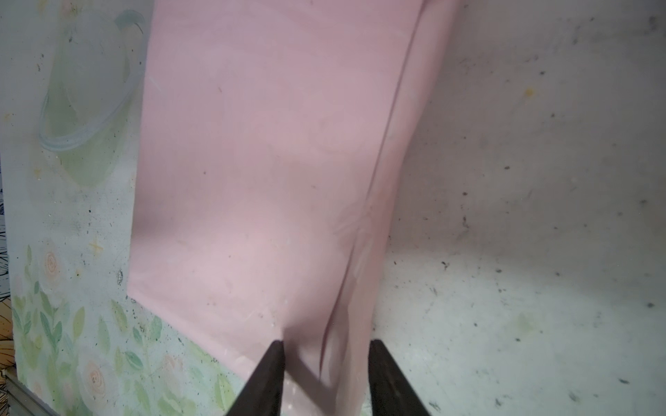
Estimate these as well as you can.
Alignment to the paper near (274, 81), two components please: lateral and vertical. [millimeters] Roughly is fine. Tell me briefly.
I'd say 19 mm left and 92 mm up.

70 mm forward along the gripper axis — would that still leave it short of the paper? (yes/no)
no

